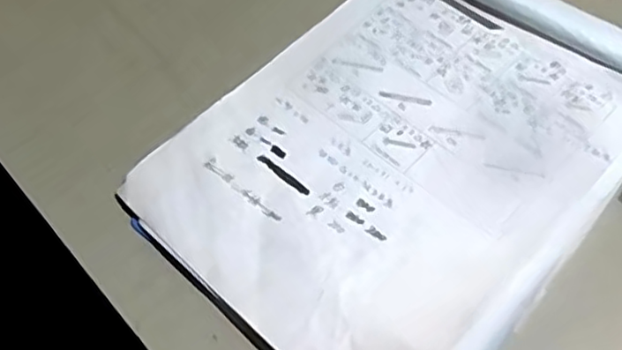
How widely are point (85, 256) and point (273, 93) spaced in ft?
0.530

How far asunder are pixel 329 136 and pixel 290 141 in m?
0.025

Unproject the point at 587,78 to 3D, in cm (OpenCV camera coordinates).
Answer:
(18.1, -6.5, 43.6)

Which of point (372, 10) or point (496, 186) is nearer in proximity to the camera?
point (496, 186)

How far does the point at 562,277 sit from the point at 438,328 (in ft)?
0.260

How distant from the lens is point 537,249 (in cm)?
38.0

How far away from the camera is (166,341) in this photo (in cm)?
35.9

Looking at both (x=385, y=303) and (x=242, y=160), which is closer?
(x=385, y=303)

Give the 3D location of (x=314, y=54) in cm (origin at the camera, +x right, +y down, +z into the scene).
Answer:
(0.2, -8.6, 45.3)

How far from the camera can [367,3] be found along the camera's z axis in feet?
1.560

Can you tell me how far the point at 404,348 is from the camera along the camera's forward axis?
34.6cm

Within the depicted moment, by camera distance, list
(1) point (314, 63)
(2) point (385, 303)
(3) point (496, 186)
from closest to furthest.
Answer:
(2) point (385, 303)
(3) point (496, 186)
(1) point (314, 63)

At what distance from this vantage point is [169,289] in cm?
37.3

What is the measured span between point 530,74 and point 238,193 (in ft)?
0.694

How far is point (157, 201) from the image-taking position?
39.0cm

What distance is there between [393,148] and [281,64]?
10.2cm

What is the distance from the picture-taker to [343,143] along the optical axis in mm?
416

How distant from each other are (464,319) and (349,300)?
0.062 meters

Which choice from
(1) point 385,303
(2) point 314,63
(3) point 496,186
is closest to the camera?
(1) point 385,303

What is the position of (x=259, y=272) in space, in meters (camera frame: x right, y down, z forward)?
(-0.029, 0.055, 0.364)

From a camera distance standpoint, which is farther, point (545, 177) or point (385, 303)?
point (545, 177)

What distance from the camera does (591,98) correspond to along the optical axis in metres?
0.429

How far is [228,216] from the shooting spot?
0.387m
